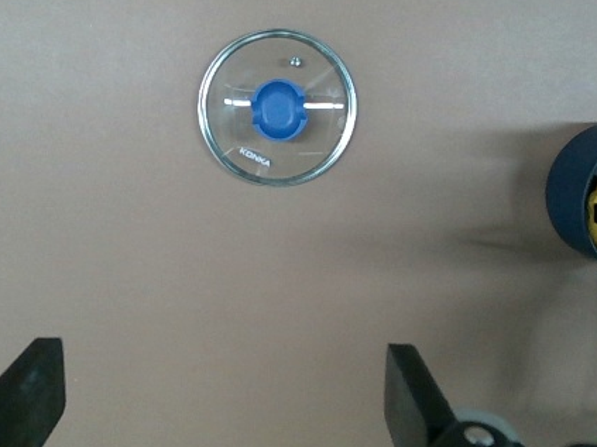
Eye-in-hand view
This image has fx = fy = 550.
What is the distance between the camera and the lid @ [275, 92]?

Approximately 0.551 m.

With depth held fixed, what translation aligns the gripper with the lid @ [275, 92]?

0.026 m right, 0.104 m up.

